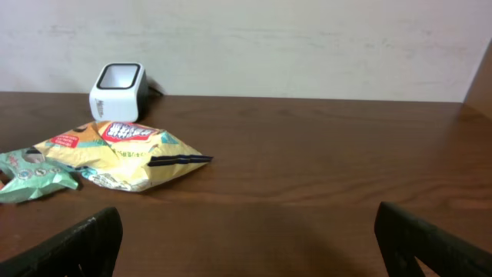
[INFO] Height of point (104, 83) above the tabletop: 7.1 cm
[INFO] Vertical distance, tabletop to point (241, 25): 16.3 cm
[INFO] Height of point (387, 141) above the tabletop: 0.0 cm
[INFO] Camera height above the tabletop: 24.3 cm
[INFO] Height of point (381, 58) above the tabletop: 10.1 cm
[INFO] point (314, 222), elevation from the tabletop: 0.0 cm
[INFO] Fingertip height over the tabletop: 16.3 cm
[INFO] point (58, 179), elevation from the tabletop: 2.0 cm
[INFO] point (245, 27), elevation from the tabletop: 15.9 cm
